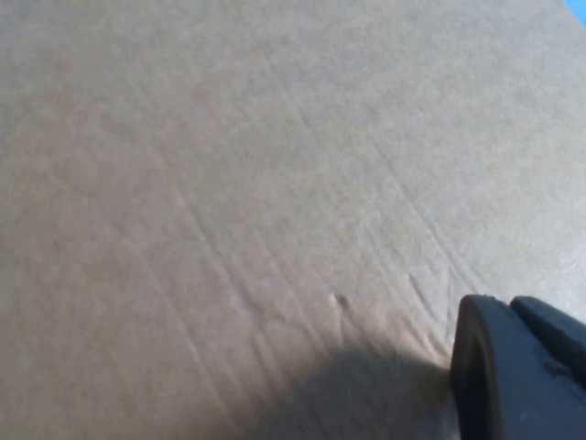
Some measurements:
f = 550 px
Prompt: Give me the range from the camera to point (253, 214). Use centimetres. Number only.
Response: 12.3

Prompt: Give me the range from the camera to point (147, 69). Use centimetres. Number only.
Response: 13.1

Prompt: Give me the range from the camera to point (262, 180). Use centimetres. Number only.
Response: 12.9

